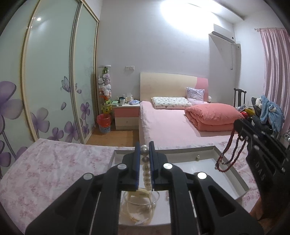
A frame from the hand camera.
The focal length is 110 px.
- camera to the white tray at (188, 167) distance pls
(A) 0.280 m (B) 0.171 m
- (A)
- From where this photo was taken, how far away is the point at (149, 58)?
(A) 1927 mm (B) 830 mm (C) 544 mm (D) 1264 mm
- (A)
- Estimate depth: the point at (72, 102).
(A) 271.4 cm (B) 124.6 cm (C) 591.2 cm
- (B)
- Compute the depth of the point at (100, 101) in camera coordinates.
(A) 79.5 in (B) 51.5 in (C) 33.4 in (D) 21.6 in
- (A)
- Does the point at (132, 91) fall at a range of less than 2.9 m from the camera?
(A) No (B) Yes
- (B)
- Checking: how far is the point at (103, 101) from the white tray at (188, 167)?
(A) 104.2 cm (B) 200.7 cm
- (B)
